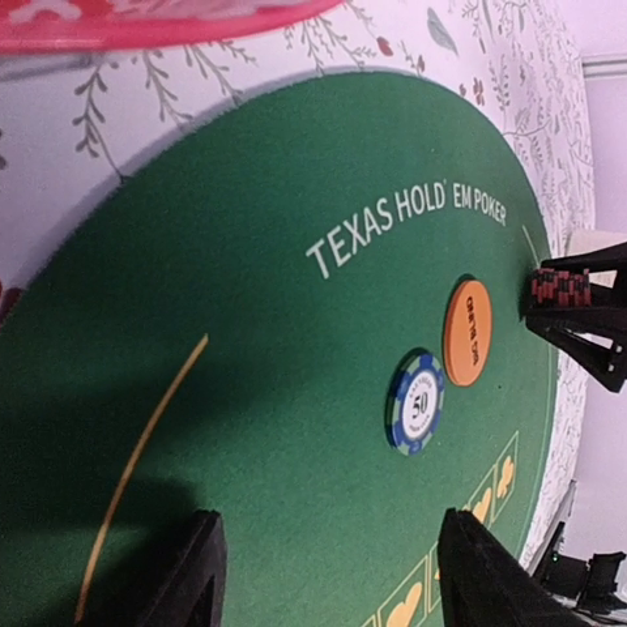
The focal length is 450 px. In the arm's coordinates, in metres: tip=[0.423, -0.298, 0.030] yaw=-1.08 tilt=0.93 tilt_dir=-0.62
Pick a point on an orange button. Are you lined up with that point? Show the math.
Orange button: pixel (468, 336)
Going straight down, the gripper lands at: (260, 498)
Error right in the picture ~ 0.119 m
Error up in the picture ~ 0.030 m
Picture right, in the arm's axes = (cos(yaw), sin(yaw)) = (cos(-1.08), sin(-1.08)) = (0.471, -0.882)
Picture up, in the arm's axes = (-sin(yaw), cos(yaw)) = (0.882, 0.471)
Move = error right * picture right + error up * picture up = 0.119 * (0.471, -0.882) + 0.030 * (0.882, 0.471) = (0.083, -0.091) m
Target = tip + move = (0.423, -0.298) + (0.083, -0.091) = (0.506, -0.389) m
Length of the move = sqrt(0.083**2 + (-0.091)**2) = 0.123 m
Lined up (within 0.02 m)? 0.123 >= 0.02, so no
